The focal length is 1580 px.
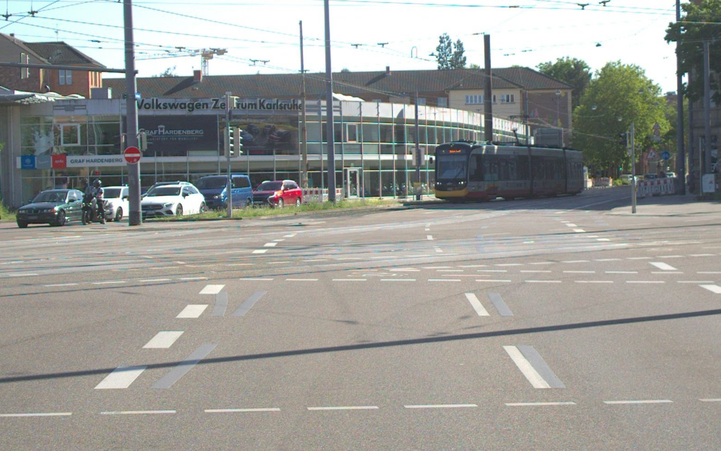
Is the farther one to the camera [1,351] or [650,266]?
[650,266]

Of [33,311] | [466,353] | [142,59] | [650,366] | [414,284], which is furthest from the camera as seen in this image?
[142,59]

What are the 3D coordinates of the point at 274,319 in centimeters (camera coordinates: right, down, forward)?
(-96, 104, 1772)

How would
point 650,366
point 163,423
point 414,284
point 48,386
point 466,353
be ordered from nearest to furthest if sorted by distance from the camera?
point 163,423
point 48,386
point 650,366
point 466,353
point 414,284

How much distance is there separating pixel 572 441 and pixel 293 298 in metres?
10.6

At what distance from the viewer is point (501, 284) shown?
73.7ft

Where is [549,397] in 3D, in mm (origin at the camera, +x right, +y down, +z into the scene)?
(1385, 1250, 11638)

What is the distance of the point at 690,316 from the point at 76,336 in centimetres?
693

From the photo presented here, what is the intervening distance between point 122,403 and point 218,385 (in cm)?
107

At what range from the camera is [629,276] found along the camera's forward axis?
2393 cm

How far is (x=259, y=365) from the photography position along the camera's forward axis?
1364 cm

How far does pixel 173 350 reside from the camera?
1479 cm

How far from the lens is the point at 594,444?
9456 millimetres

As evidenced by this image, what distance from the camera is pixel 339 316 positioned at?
18002 millimetres

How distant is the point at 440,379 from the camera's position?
498 inches

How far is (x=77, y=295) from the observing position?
20525 millimetres

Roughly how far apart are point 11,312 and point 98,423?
832 centimetres

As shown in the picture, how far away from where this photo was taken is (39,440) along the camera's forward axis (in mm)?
9775

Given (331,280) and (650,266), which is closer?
(331,280)

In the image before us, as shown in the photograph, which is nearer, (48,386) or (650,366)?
(48,386)

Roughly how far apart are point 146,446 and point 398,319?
27.7 feet

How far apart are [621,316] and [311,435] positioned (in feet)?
29.3

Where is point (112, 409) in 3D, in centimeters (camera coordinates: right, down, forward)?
(-173, 127, 1104)
